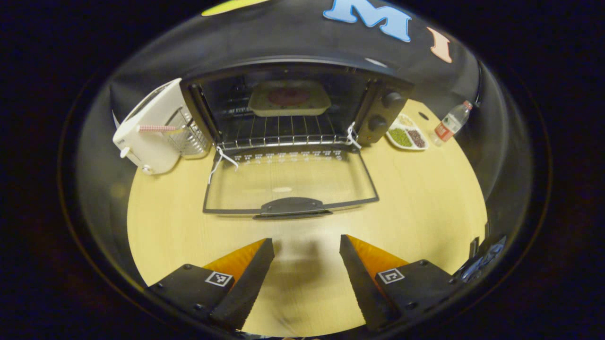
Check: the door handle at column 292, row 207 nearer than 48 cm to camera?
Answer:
yes
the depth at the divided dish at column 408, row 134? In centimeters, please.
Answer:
Looks like 34.0 cm.
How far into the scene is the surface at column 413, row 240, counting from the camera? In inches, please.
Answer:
Close to 8.1 in.
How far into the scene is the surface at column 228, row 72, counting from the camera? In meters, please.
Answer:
That's 0.132 m.
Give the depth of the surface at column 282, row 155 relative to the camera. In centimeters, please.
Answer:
Roughly 29.5 cm from the viewpoint.
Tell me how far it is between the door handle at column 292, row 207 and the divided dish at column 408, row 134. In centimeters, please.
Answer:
38.6 cm
